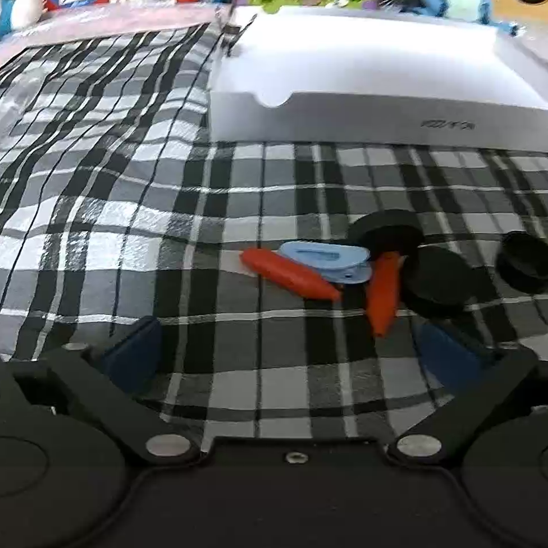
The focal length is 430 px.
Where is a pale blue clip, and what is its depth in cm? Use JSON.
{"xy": [328, 261], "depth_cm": 17.4}
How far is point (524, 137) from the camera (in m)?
0.260
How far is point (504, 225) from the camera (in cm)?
20.8
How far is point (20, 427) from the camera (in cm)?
5.5
